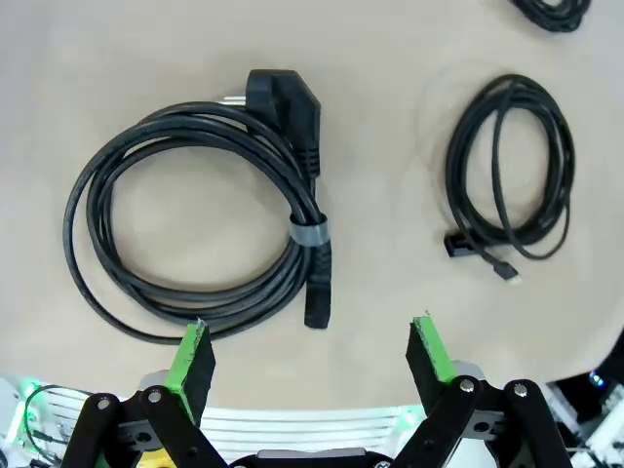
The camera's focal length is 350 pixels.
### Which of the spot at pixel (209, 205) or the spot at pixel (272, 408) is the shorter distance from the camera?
the spot at pixel (209, 205)

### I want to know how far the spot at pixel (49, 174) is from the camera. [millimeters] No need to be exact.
Roughly 181 mm from the viewpoint.

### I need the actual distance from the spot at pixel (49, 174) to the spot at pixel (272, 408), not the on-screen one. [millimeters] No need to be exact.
That's roughly 259 mm.

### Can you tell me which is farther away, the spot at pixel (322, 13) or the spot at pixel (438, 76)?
My answer is the spot at pixel (438, 76).

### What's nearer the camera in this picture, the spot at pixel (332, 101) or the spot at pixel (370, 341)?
The spot at pixel (332, 101) is closer.

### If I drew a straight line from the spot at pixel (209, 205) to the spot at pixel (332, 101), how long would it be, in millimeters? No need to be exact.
It's about 99 mm.

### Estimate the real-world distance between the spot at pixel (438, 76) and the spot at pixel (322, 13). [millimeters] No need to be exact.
Around 87 mm, point to point.

